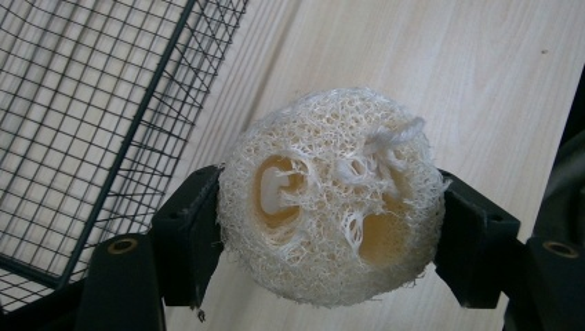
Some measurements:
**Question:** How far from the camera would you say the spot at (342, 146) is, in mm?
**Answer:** 65

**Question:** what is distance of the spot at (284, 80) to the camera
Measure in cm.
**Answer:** 21.9

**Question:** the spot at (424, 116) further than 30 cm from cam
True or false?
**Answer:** false

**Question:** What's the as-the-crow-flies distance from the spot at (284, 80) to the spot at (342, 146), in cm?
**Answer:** 16.5

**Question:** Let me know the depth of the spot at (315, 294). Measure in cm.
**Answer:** 7.0

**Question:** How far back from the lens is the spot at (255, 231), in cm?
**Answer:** 6.9

